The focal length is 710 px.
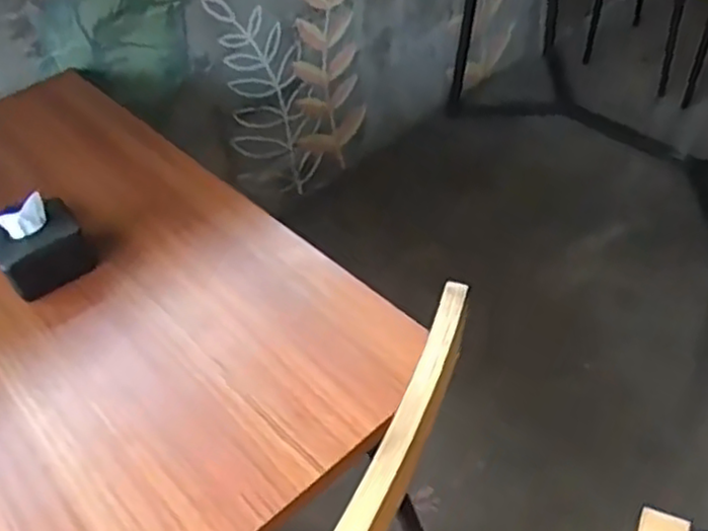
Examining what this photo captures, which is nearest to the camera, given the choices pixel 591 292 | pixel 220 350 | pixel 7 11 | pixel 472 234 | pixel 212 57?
pixel 220 350

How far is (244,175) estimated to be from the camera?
7.445 feet

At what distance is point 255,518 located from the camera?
0.810m

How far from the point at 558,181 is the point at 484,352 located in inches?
34.38

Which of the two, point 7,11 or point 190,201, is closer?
point 190,201

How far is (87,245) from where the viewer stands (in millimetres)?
1134

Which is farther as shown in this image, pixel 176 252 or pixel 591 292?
pixel 591 292

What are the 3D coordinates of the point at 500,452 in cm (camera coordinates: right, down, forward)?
(33.1, 42.1, 159.3)

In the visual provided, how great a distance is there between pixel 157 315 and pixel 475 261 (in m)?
1.535

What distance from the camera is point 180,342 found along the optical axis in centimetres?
102.1

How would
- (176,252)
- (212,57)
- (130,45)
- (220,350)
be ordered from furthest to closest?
1. (212,57)
2. (130,45)
3. (176,252)
4. (220,350)

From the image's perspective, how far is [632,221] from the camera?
219.0 centimetres

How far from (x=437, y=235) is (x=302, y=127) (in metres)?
0.624

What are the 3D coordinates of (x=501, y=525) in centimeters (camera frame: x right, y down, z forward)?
(31.9, 56.0, 152.5)

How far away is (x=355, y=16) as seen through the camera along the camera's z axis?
7.506ft

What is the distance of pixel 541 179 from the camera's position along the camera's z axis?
240.5 cm

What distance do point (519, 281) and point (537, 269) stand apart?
2.82 inches

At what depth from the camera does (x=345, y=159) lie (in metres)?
2.546

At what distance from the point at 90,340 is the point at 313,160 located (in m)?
1.474

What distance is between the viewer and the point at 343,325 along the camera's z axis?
3.463 feet

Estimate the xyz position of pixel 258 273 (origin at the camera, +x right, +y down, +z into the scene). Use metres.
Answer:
(-0.149, 0.012, 1.104)

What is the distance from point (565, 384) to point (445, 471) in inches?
13.85

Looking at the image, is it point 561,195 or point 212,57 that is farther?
point 561,195
